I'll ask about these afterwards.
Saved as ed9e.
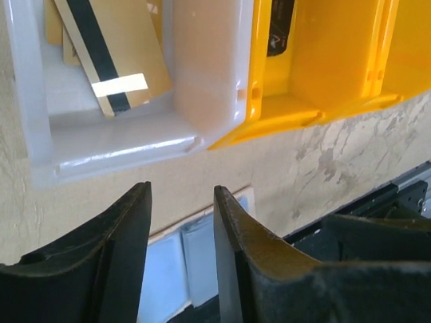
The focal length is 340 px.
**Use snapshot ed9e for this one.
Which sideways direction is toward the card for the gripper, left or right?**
Left

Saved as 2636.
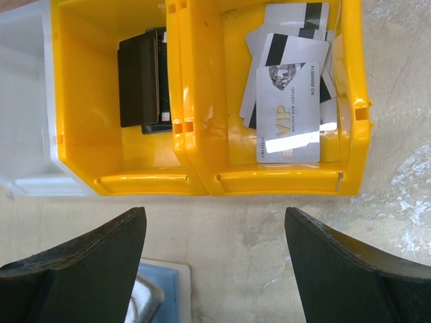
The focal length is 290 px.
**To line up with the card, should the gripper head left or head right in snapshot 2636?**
Right

